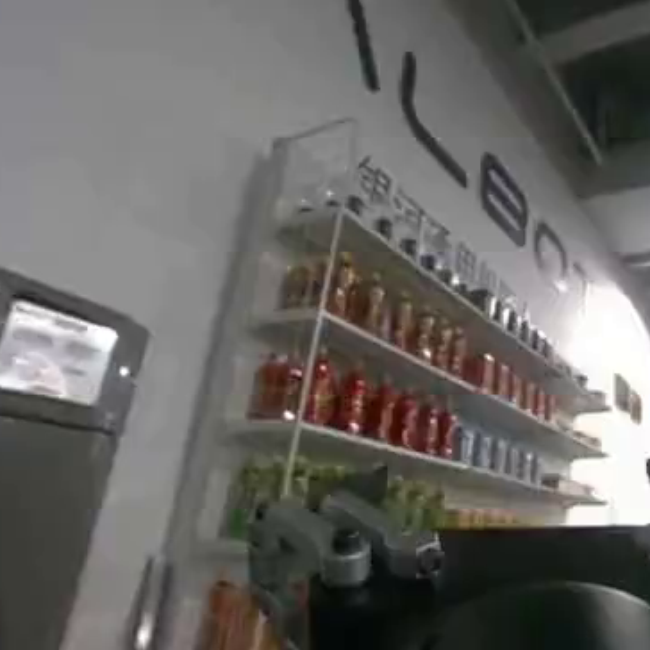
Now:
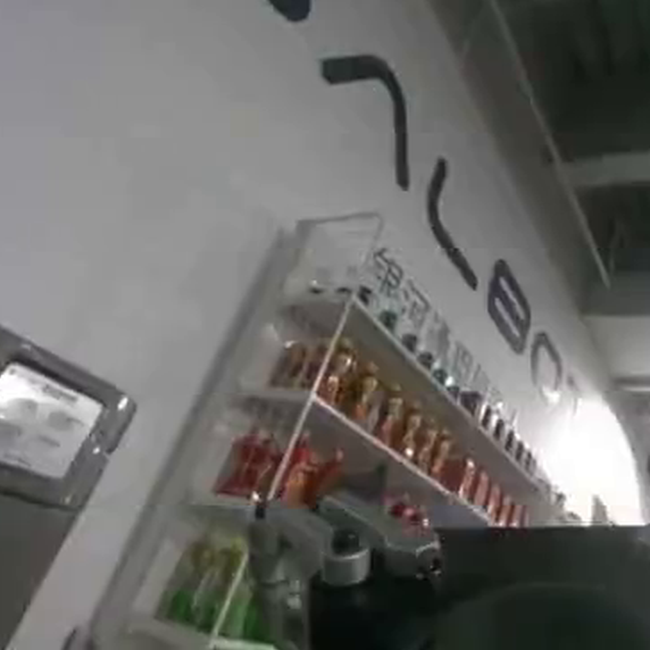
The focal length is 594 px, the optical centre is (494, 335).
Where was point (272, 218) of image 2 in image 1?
[247, 143]
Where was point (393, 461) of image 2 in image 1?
[412, 364]
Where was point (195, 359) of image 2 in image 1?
[201, 297]
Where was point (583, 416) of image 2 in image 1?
[593, 299]
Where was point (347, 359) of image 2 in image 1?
[349, 272]
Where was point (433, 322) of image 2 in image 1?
[429, 225]
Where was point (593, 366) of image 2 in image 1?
[597, 248]
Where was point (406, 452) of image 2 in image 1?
[424, 354]
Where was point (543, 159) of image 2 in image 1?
[515, 37]
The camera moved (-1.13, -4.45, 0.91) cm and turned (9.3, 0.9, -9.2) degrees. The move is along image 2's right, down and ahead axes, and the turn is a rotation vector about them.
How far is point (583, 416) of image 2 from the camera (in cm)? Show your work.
In image 1: (593, 299)
Lens distortion: small
With the camera's turn undone = (593, 299) rotated by (-9.3, -0.9, 9.2) degrees = (581, 411)
Disparity in y = 411 - 416 = -5 px, too small to triangulate
Depth by eye ≈ 489.6 cm
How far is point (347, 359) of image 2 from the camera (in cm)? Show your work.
In image 1: (349, 272)
Lens distortion: small
With the camera's turn undone = (349, 272) rotated by (-9.3, -0.9, 9.2) degrees = (344, 345)
Disparity in y = 345 - 359 = -14 px
Pixels from centre = 345 - 335 = 10 px
Depth = (focal length × move down - pixels from centre × move ahead) / disparity = (594 × (-4.45) - 10 × 0.91) / (-14) = (-2643.3 - 9.1) / (-14) = -2652.4 / (-14) = 189.5 cm
